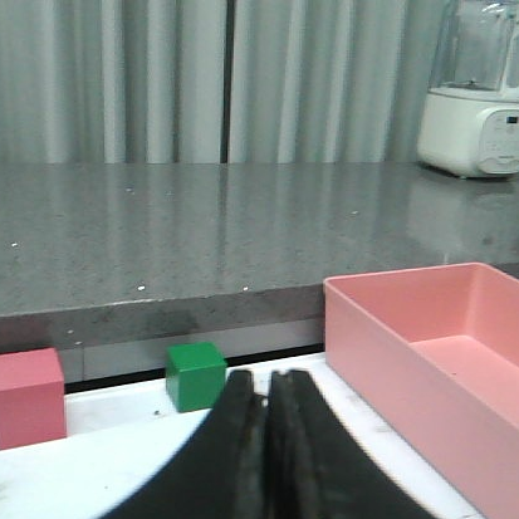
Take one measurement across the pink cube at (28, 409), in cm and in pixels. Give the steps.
Actual size ≈ 7.9 cm
Edges: (20, 353), (33, 442)
Size in pixels = √((33 - 20)² + (442 - 353)²) = 90 px
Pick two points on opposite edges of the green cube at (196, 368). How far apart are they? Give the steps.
Actual size ≈ 6.4 cm
Edges: (196, 343), (196, 409)
Size in pixels = 409 - 343 = 66 px
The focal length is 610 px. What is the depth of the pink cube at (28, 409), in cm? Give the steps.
Distance from the camera = focal length · actual size / size in pixels = 610 · 7.9 / 90 = 53.5 cm
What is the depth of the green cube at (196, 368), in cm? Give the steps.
Distance from the camera = focal length · actual size / size in pixels = 610 · 6.4 / 66 = 59.2 cm
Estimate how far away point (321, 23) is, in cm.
128.4
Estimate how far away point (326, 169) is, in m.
1.30
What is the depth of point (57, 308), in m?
0.58
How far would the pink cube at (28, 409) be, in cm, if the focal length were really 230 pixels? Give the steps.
Distance from the camera = focal length · actual size / size in pixels = 230 · 7.9 / 90 = 20.2 cm
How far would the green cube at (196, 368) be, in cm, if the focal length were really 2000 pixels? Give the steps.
Distance from the camera = focal length · actual size / size in pixels = 2000 · 6.4 / 66 = 193.9 cm
